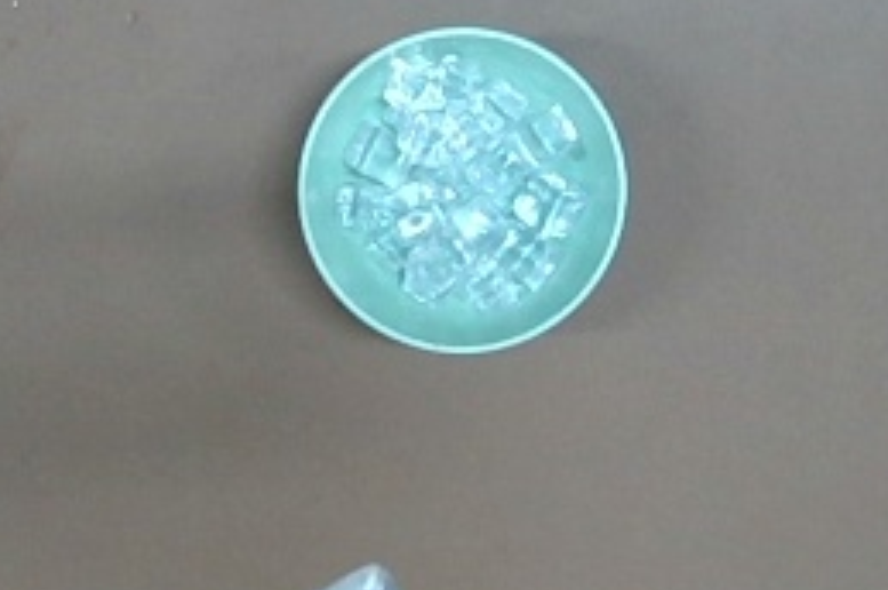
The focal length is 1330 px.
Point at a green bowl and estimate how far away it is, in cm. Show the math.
Pixel: (351, 269)
Endpoints: (300, 190), (625, 190)
Apparent size = 625 - 300 = 325 px
Real size: about 13.7 cm
Distance from the camera = focal length * real size / apparent size = 1330 * 13.7 / 325 = 56.1 cm
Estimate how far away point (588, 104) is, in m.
0.55
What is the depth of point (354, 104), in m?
0.56
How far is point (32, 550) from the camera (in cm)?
62.1
